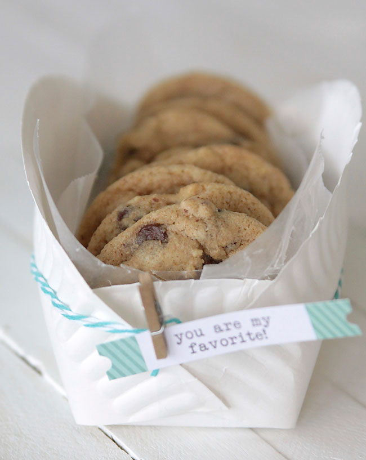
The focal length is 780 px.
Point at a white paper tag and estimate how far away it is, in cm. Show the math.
Position in the image: (232, 335)
Endpoints: (103, 355), (351, 310)
Span in the image = sqrt((351 - 103)^2 + (355 - 310)^2) = 252 px
True span ≈ 8.9 cm
Depth = focal length * true span / span in the image = 780 * 8.9 / 252 = 27.5 cm
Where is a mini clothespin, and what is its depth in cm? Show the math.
Position in the image: (153, 313)
Endpoints: (144, 272), (163, 357)
Span in the image = sqrt((163 - 144)^2 + (357 - 272)^2) = 87 px
True span ≈ 3.1 cm
Depth = focal length * true span / span in the image = 780 * 3.1 / 87 = 27.8 cm
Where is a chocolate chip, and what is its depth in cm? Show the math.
Position in the image: (152, 233)
Endpoints: (137, 235), (166, 231)
Span in the image = sqrt((166 - 137)^2 + (235 - 231)^2) = 29 px
True span ≈ 1.1 cm
Depth = focal length * true span / span in the image = 780 * 1.1 / 29 = 29.6 cm
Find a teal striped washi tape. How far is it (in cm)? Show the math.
Position in the image: (331, 318)
Endpoints: (305, 307), (361, 333)
Span in the image = sqrt((361 - 305)^2 + (333 - 307)^2) = 62 px
True span ≈ 2.1 cm
Depth = focal length * true span / span in the image = 780 * 2.1 / 62 = 26.4 cm
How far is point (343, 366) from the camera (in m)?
0.343
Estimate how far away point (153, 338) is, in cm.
27.8
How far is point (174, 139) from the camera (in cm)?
39.7
